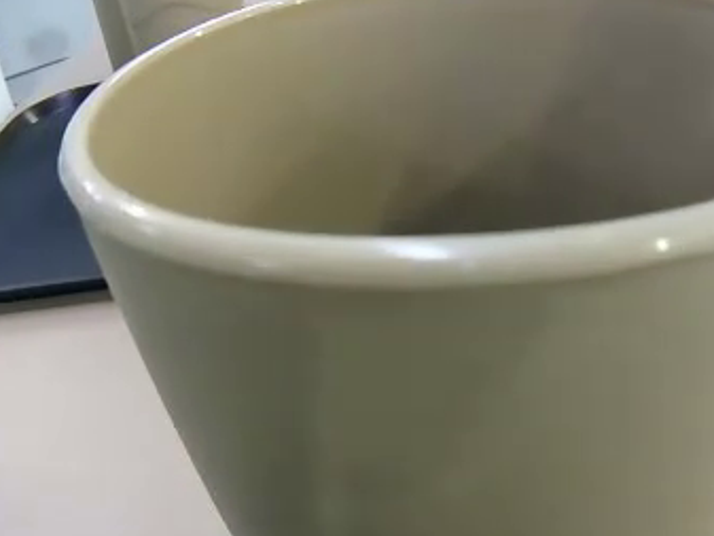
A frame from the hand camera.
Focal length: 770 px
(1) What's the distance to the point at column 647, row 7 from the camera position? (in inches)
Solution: 3.9 in
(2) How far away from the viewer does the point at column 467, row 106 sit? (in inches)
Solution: 4.5 in
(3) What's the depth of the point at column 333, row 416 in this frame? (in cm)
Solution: 6.3 cm
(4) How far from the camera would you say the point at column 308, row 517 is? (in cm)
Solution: 7.3 cm
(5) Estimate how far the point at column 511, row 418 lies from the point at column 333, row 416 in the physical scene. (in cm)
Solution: 1.5 cm
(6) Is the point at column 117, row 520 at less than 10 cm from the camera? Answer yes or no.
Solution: No
